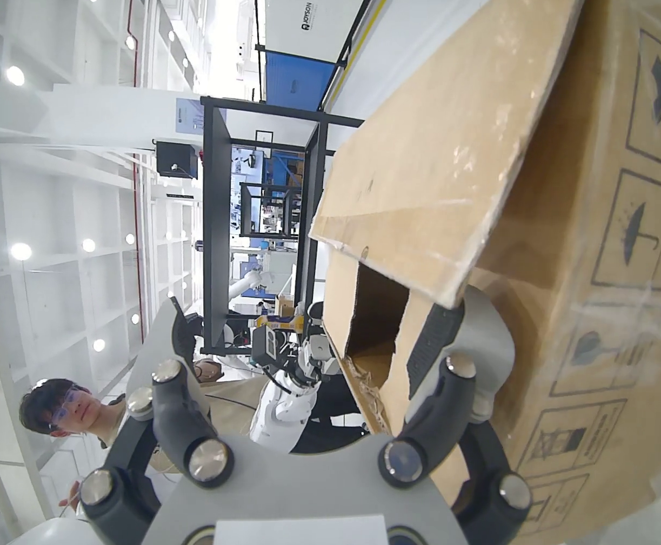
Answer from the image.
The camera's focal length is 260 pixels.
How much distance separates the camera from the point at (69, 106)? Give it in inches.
Maybe 111.8 in.

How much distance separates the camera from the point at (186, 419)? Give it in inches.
Maybe 2.5 in.

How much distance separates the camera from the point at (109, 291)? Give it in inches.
Maybe 168.2 in.

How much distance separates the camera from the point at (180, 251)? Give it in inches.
Maybe 217.1 in.

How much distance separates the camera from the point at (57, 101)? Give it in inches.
Maybe 109.1 in.

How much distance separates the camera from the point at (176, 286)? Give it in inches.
Maybe 217.4 in.

